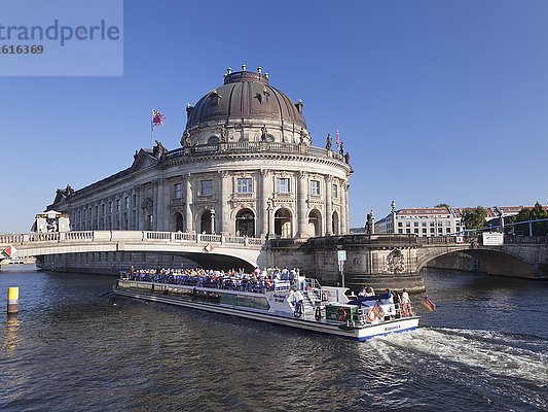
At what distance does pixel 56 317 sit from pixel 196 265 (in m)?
28.6

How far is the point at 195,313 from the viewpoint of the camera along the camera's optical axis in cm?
3191

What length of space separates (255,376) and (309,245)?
102 ft

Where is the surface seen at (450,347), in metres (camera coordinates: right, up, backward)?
(7.80, -6.23, -19.97)

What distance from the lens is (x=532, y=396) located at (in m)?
14.1

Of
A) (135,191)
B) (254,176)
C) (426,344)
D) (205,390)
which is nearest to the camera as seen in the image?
(205,390)

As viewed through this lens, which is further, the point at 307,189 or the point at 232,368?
the point at 307,189

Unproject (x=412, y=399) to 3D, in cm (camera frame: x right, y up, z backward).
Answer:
(447, -621, -1459)

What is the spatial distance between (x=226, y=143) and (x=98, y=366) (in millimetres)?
42772

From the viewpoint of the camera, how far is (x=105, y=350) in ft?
70.9

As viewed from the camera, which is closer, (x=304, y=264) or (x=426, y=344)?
(x=426, y=344)

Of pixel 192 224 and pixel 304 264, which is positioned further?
pixel 192 224

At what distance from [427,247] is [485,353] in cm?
2867

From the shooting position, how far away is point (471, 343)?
20.6 metres

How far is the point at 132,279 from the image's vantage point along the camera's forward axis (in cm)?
4461

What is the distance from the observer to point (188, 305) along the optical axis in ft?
112

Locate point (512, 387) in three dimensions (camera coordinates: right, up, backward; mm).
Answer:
(7837, -5961, -14872)

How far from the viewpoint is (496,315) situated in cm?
2850

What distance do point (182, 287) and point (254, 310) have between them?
10177 millimetres

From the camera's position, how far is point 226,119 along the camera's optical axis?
65599 mm

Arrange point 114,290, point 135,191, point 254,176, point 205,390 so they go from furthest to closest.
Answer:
point 135,191 > point 254,176 > point 114,290 > point 205,390

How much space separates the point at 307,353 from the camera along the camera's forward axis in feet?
67.1

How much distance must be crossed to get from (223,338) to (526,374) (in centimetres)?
1398
